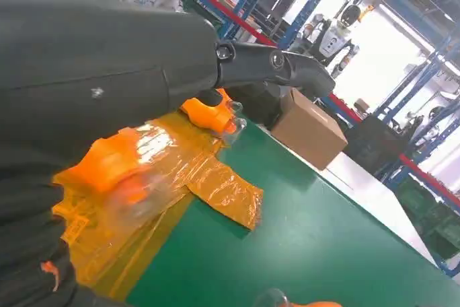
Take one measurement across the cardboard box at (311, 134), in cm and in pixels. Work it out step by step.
True span ~ 20.4 cm
Opposite edges: (284, 112), (337, 154)
Span in the image = sqrt((337 - 284)**2 + (154 - 112)**2) = 68 px
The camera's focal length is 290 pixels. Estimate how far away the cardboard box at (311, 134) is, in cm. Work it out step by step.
Depth = focal length * true span / span in the image = 290 * 20.4 / 68 = 87.0 cm
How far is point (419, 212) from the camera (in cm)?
245.9
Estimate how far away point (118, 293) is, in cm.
24.1
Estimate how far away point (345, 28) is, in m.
2.891
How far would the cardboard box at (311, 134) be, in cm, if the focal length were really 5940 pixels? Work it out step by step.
Depth = focal length * true span / span in the image = 5940 * 20.4 / 68 = 1782.0 cm
